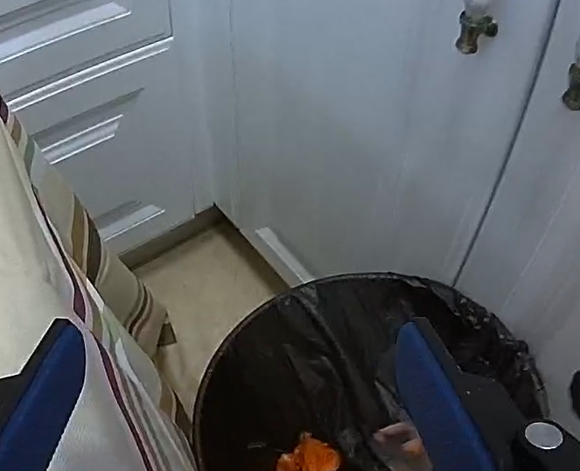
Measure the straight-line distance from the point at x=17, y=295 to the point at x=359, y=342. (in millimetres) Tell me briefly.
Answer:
Close to 338 millimeters.
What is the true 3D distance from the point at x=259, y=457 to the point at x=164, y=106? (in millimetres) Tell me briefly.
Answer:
~435 millimeters
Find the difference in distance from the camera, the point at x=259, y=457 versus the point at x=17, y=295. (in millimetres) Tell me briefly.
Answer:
Just about 273 millimeters.
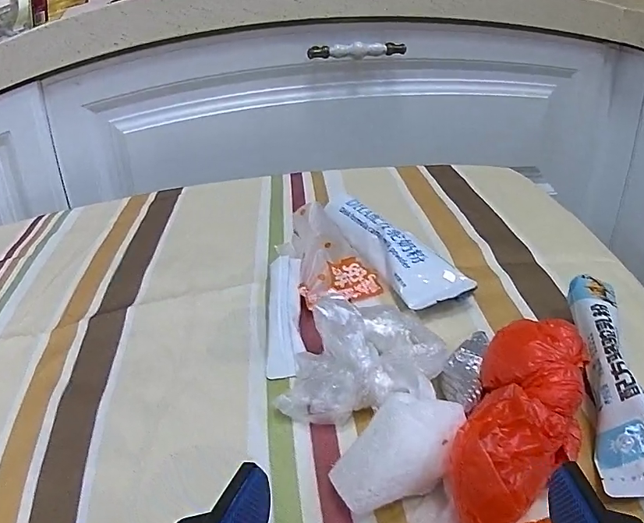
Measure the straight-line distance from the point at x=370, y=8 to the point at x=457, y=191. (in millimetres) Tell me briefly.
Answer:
Close to 263 millimeters.
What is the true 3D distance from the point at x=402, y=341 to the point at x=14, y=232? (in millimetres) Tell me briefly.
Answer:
~480 millimeters
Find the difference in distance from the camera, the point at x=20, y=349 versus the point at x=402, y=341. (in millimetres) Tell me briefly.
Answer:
Just about 73 millimeters.
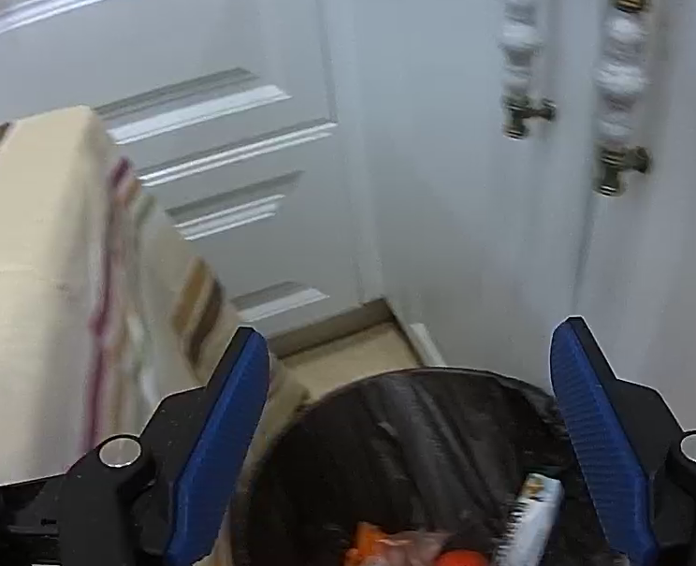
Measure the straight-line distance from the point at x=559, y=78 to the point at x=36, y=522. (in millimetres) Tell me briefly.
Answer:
Close to 309 millimeters.
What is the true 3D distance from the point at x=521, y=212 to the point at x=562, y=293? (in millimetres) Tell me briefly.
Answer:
~64 millimeters
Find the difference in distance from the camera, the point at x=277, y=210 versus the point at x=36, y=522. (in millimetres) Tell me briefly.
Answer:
Just about 658 millimeters.
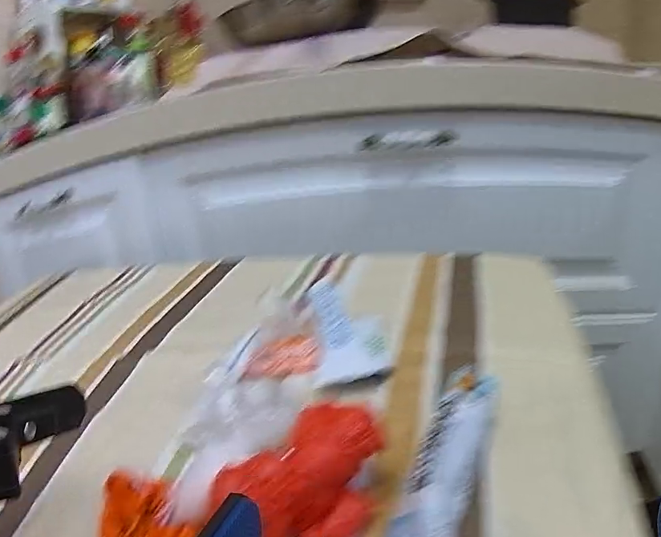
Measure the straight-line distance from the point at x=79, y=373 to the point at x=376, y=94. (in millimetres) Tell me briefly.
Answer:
Close to 461 millimeters.
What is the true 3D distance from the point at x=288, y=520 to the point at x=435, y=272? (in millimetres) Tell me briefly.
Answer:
~350 millimeters
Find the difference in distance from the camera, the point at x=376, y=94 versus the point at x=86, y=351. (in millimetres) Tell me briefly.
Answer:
Just about 146 millimeters.
